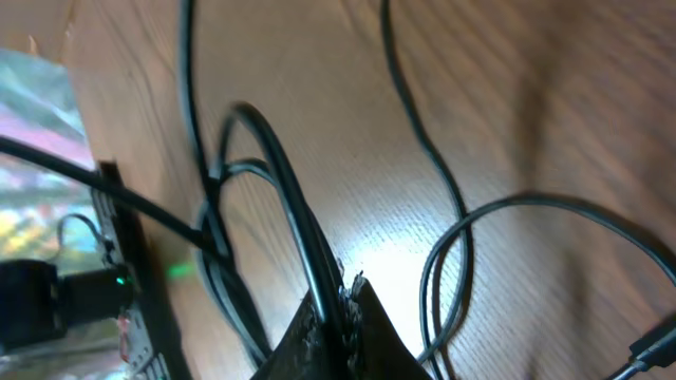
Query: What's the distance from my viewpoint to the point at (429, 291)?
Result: 216 mm
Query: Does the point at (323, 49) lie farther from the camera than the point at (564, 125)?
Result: Yes
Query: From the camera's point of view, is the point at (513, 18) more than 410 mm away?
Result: No
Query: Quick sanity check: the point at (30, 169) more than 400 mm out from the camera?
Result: Yes
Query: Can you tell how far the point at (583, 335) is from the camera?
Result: 168 mm
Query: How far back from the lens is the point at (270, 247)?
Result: 306 mm
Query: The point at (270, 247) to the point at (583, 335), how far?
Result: 228 mm
